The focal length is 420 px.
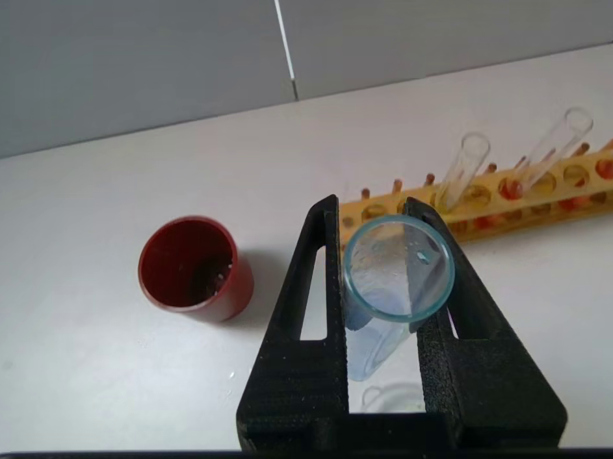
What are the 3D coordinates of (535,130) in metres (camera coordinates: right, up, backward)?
(0.267, 0.115, -0.465)

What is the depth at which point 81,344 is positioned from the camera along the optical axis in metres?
0.433

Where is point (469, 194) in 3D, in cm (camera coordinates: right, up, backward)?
(14.3, 3.1, -35.8)

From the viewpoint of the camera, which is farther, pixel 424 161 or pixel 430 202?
pixel 424 161

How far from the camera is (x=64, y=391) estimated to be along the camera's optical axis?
1.367 ft

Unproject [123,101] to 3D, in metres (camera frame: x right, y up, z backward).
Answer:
(-0.199, 0.141, -0.473)

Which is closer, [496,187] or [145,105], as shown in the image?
[496,187]

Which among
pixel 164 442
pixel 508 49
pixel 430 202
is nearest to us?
pixel 430 202

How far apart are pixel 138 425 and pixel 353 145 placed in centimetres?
36.0

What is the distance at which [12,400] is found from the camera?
0.420 meters

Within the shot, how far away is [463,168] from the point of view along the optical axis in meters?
0.271

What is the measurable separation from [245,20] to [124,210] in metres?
0.247

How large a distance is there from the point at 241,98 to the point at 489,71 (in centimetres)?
30.7

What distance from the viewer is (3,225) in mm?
497

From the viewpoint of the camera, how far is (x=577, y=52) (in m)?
0.499

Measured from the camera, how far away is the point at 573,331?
1.244 feet

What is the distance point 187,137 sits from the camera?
0.516 metres

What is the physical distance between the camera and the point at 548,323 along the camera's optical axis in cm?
38.5

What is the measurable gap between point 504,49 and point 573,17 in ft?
0.254

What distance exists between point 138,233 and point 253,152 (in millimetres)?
156

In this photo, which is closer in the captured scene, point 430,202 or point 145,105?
point 430,202

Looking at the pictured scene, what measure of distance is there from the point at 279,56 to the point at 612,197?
0.379 meters

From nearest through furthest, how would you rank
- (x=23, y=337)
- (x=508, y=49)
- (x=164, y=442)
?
(x=164, y=442), (x=23, y=337), (x=508, y=49)
